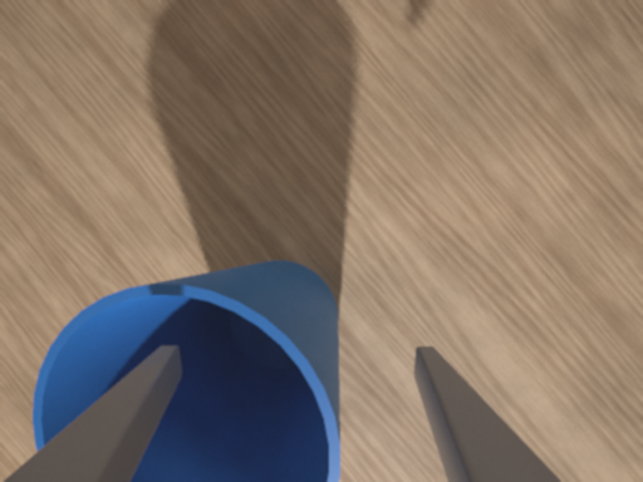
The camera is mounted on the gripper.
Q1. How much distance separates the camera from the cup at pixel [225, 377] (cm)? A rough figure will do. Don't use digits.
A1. Twenty centimetres

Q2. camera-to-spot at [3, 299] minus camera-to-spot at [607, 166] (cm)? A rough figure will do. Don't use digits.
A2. Six centimetres

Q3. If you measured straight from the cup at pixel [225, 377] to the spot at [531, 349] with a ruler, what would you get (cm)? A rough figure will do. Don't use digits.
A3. Sixteen centimetres

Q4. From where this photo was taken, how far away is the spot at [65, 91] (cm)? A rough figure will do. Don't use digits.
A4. Twenty-three centimetres

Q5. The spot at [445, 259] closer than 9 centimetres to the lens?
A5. Nope

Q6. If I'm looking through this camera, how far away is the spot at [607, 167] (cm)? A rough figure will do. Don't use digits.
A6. Nineteen centimetres

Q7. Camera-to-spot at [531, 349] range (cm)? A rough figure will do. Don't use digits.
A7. Twenty-one centimetres

